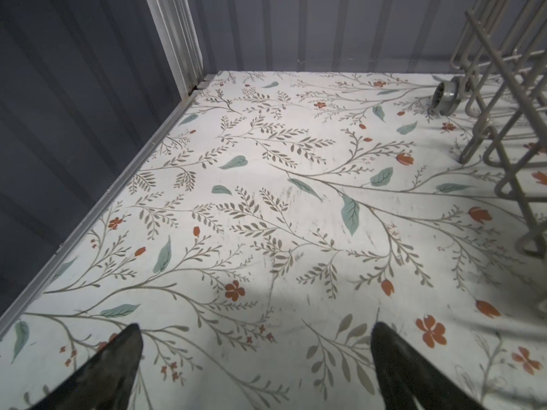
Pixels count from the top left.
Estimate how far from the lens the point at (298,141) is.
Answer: Looking through the camera, the point at (298,141) is about 26.8 cm away.
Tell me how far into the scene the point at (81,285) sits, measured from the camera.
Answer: In camera coordinates, the point at (81,285) has a depth of 17.5 cm.
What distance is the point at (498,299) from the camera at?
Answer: The camera sees the point at (498,299) at a depth of 15.8 cm.
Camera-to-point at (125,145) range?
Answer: The point at (125,145) has a depth from the camera of 33.0 cm.
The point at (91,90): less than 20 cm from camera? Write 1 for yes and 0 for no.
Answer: 0
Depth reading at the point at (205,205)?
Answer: The point at (205,205) sits 21.9 cm from the camera.
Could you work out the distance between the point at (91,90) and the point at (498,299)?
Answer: Measured point to point, the point at (91,90) and the point at (498,299) are 43.1 cm apart.
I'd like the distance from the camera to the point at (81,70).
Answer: The z-distance from the camera to the point at (81,70) is 25.5 cm.
